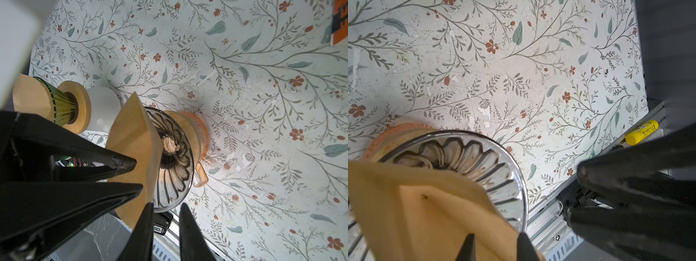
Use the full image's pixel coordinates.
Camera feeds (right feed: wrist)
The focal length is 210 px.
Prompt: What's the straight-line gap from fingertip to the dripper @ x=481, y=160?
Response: 5.1cm.

